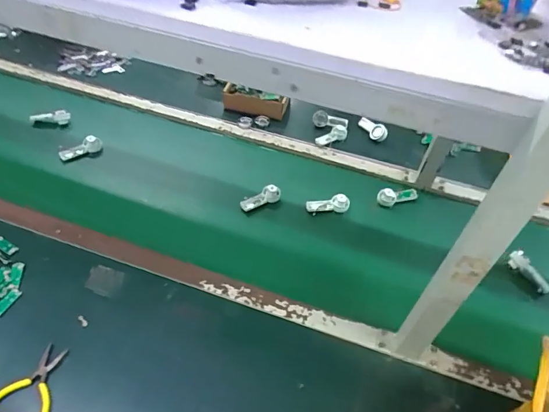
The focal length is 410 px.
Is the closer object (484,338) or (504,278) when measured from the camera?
(484,338)

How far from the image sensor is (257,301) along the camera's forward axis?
723 mm

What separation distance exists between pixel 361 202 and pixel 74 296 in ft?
2.005

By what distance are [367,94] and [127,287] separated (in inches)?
20.78

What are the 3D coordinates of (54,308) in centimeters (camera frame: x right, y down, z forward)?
(-36.3, 16.9, 67.9)

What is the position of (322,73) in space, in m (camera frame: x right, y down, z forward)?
(0.049, -0.137, 0.425)

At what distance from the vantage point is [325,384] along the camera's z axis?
24.75 inches

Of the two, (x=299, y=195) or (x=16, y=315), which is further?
(x=299, y=195)

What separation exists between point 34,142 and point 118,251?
0.403 m

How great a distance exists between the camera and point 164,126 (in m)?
1.044

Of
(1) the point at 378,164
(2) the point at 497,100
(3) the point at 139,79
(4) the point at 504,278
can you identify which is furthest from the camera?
(3) the point at 139,79

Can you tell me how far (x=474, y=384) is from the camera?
0.657 metres

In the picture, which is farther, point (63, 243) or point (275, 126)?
point (275, 126)

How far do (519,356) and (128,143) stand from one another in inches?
35.80

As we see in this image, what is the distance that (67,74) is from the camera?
3.648 feet

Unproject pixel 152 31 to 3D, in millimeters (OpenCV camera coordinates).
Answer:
(-132, -189, 446)

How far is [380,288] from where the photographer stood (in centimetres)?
77.7

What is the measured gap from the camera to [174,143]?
101.1 cm

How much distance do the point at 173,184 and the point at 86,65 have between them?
532mm

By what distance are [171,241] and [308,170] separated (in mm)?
369

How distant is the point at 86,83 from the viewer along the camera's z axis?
109.2 centimetres

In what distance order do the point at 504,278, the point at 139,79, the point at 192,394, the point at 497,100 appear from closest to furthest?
the point at 497,100
the point at 192,394
the point at 504,278
the point at 139,79

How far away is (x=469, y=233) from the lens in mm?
475
